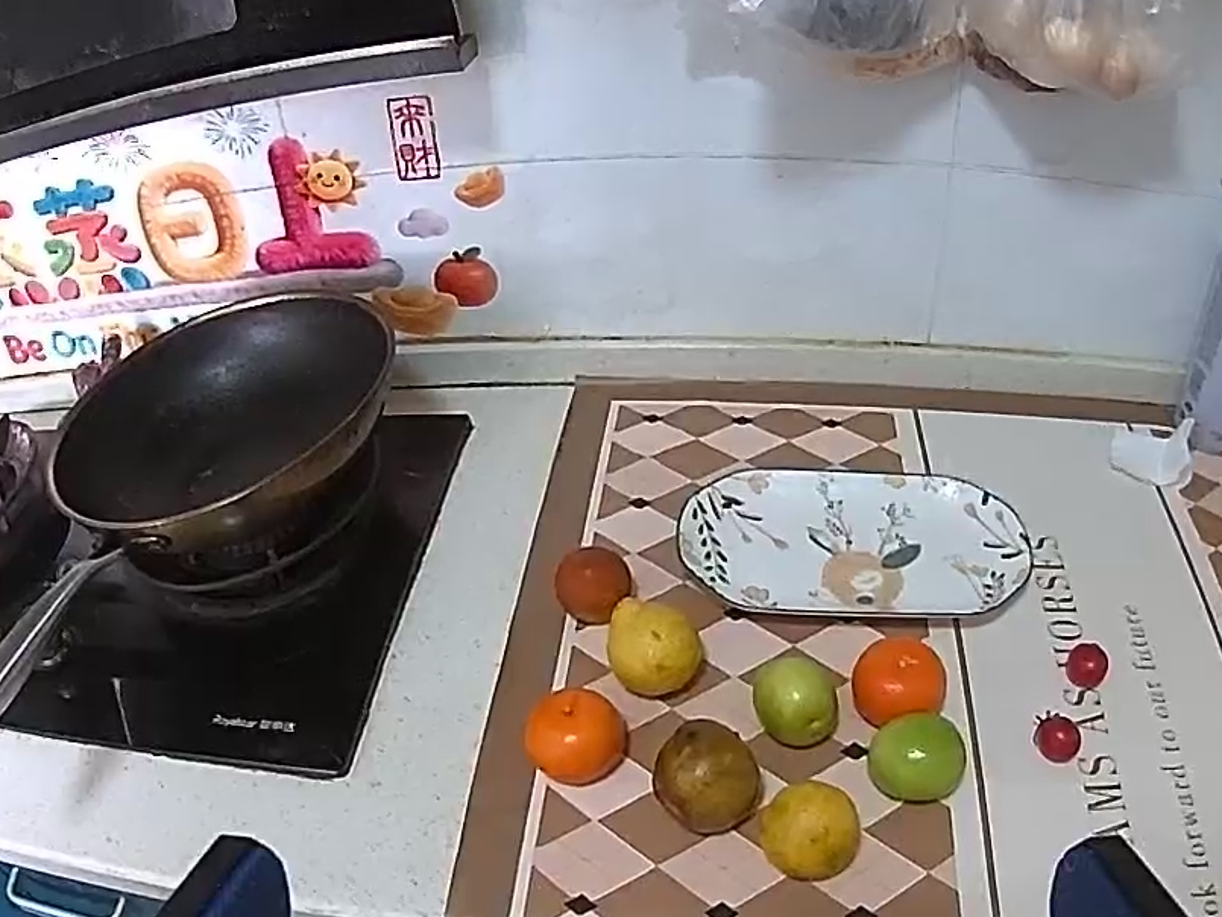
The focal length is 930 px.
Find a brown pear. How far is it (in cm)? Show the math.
Position in the image: (705, 776)
Opposite edges: (669, 738), (749, 819)
Apparent size = √((749 - 669)² + (819 - 738)²) = 114 px
True size ≈ 6.8 cm
Depth = focal length × true size / apparent size = 930 × 6.8 / 114 = 55.5 cm
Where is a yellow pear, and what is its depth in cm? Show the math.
Position in the image: (655, 647)
Opposite edges: (604, 649), (703, 649)
Apparent size = 703 - 604 = 99 px
True size ≈ 6.4 cm
Depth = focal length × true size / apparent size = 930 × 6.4 / 99 = 60.1 cm
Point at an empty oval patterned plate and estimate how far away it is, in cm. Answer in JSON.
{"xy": [855, 544], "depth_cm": 71.8}
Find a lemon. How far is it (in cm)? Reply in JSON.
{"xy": [809, 829], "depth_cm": 50.6}
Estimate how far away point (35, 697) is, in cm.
63.4
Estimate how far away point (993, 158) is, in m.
0.71
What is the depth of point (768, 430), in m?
0.83
